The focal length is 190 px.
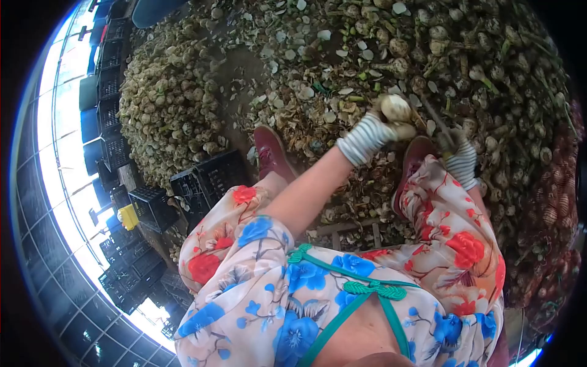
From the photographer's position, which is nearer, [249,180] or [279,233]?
[279,233]

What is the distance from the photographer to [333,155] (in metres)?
0.301

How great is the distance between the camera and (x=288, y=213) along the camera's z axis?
31.2 centimetres

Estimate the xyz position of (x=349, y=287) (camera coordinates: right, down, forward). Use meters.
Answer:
(0.046, 0.110, 0.176)

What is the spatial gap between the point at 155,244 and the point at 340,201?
2674 millimetres

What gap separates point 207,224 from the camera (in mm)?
353

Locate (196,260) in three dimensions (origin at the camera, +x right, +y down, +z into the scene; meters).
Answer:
(-0.201, 0.138, 0.280)

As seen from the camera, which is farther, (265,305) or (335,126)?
(335,126)

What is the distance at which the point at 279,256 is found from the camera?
0.244 metres

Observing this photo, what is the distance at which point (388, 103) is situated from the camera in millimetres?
248

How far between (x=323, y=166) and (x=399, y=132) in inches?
5.25

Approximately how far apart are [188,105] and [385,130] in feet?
2.803

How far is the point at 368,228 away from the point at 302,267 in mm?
448

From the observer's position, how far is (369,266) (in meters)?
0.206

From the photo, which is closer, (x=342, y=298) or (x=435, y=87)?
(x=342, y=298)

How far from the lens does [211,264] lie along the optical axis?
0.936 ft

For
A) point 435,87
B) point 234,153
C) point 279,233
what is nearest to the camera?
point 279,233

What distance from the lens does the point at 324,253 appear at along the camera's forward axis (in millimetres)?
239

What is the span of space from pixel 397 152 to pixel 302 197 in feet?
1.120

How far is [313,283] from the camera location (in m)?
0.192

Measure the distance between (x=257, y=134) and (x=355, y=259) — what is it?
47.3 cm

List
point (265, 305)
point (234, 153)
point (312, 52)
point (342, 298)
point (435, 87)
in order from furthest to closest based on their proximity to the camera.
point (234, 153) > point (312, 52) > point (435, 87) > point (342, 298) > point (265, 305)

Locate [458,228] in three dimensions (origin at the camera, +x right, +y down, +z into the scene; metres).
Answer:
(0.198, 0.057, 0.181)
